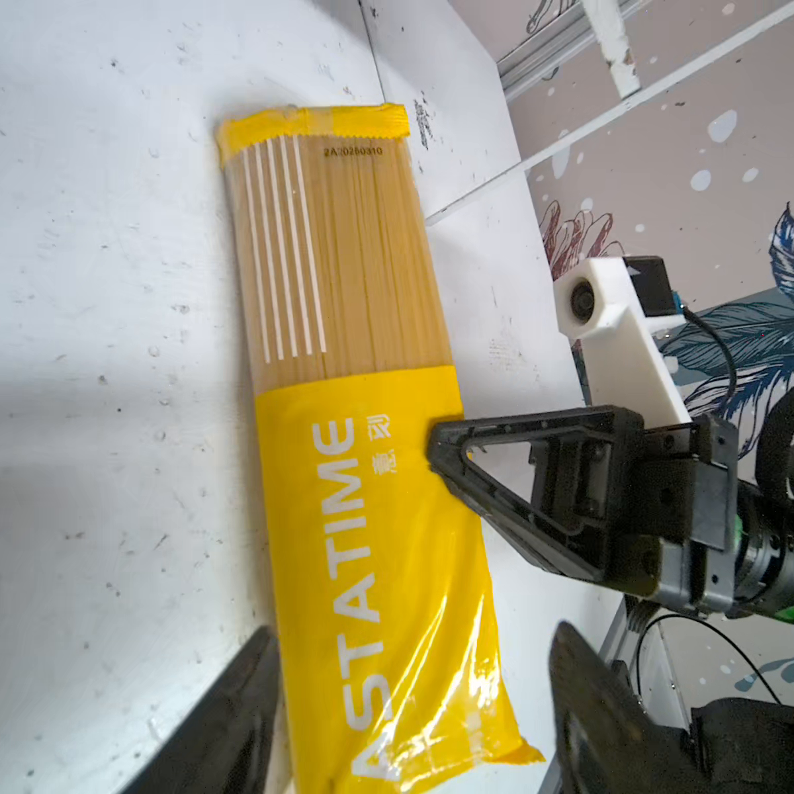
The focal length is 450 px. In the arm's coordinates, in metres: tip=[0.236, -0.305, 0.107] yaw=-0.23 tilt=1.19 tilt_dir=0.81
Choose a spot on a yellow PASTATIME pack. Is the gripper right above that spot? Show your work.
Yellow PASTATIME pack: at (399, 709)
Where the gripper would land: (174, 640)
Offset right in the picture ≈ 0.057 m
Offset up in the picture ≈ -0.021 m
Picture right, in the arm's axes = (cos(yaw), sin(yaw)) = (cos(-0.23), sin(-0.23)) = (0.974, -0.228)
Picture up, in the arm's axes = (-sin(yaw), cos(yaw)) = (0.228, 0.974)
Move = offset right × picture right + offset up × picture up = 0.057 × (0.974, -0.228) + (-0.021) × (0.228, 0.974) = (0.051, -0.033) m
Target = tip + move = (0.236, -0.305) + (0.051, -0.033) = (0.287, -0.338) m
Length of the move = √(0.051² + (-0.033)²) = 0.061 m
Lined up (within 0.02 m)? 0.061 ≥ 0.02, so no
